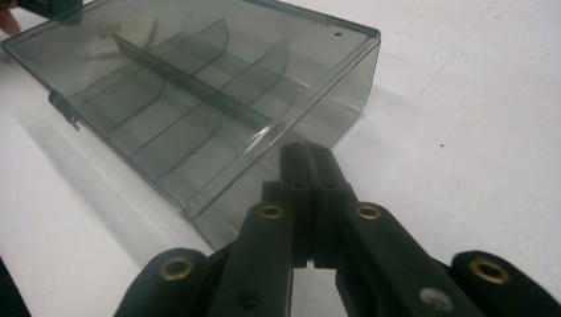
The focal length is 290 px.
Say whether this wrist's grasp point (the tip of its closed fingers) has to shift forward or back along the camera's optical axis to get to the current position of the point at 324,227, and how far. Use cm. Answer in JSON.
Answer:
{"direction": "back", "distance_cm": 3.5}

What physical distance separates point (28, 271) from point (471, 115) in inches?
9.41

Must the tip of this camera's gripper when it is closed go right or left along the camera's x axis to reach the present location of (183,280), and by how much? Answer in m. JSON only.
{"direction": "left", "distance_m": 0.027}

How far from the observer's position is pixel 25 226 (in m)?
0.145

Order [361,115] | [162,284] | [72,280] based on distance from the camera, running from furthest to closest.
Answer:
[361,115] > [72,280] > [162,284]

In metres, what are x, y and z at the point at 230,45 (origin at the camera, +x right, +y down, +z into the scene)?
(-0.038, -0.086, 0.219)

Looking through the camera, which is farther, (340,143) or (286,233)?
(340,143)

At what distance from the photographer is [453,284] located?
1.96 inches

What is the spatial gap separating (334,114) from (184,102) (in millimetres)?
104

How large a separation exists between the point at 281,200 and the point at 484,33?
0.227 meters

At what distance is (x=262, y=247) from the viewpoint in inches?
2.37

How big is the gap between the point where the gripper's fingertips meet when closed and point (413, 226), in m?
0.057

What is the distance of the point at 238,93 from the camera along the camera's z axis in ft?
0.627

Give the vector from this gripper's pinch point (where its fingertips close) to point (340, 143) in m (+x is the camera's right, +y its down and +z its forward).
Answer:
(0.025, -0.015, 0.046)

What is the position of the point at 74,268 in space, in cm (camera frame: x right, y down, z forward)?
(-9.2, 5.0, 12.9)

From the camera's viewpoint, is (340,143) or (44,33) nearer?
(340,143)

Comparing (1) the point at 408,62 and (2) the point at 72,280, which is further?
(1) the point at 408,62

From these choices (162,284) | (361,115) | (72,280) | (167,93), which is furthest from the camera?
(167,93)

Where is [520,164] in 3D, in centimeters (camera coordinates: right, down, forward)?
(11.9, 0.3, 14.1)

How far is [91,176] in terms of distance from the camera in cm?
16.1

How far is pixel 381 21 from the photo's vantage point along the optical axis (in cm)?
23.4

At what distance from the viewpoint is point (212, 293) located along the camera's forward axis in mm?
59

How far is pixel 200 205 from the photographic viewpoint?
9.6cm

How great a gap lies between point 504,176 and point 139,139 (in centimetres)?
19.8

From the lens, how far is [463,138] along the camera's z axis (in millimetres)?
154

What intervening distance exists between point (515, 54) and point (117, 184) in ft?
0.870

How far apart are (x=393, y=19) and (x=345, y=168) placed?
160mm
